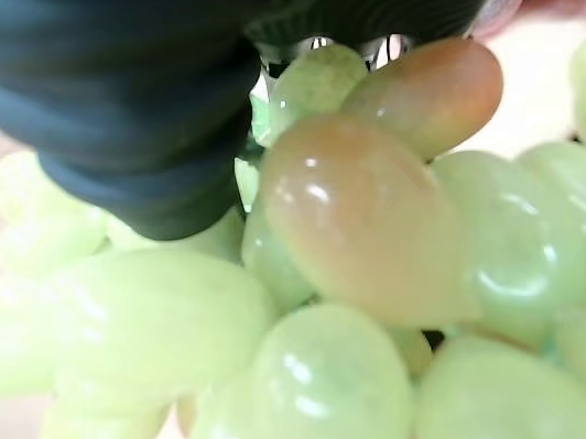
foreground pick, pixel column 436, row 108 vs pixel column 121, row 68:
pixel column 121, row 68
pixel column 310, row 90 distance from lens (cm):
8.0
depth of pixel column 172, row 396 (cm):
6.1
